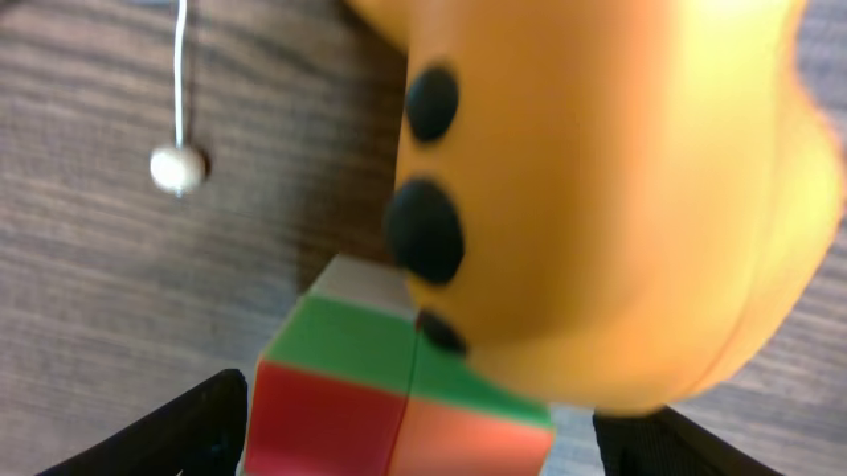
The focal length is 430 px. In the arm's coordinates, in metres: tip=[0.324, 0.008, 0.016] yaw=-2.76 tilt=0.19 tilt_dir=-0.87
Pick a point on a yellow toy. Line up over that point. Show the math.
Yellow toy: at (613, 217)
Where the gripper would land: (421, 391)
Gap right in the image ≈ 0.022 m
Gap up in the image ≈ 0.048 m
Image right, in the arm's axes = (cos(yaw), sin(yaw)) = (cos(-2.76), sin(-2.76)) = (-0.928, -0.372)
Image up, in the arm's axes = (-sin(yaw), cos(yaw)) = (0.372, -0.928)
Move = gap right × image right + gap up × image up = 0.022 × (-0.928, -0.372) + 0.048 × (0.372, -0.928) = (-0.003, -0.053) m
Target = tip + move = (0.324, 0.008) + (-0.003, -0.053) = (0.321, -0.045) m
Distance to move = √((-0.003)² + (-0.053)²) = 0.053 m
Already lined up (within 0.02 m)? 0.053 ≥ 0.02, so no
